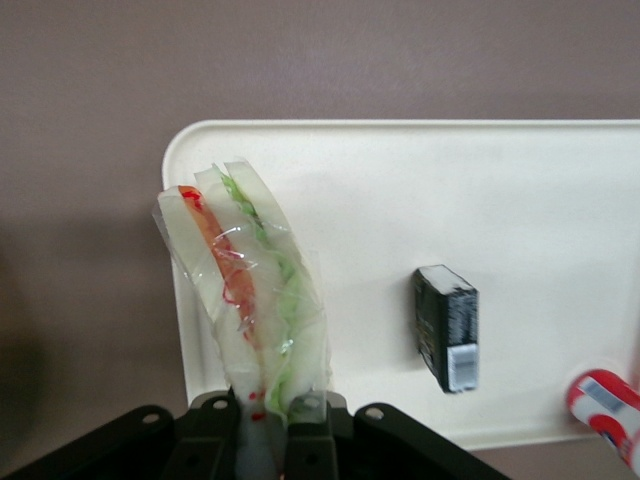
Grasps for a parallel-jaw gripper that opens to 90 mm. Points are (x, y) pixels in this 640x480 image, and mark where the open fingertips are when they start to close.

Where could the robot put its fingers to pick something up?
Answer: [[400, 341], [481, 324]]

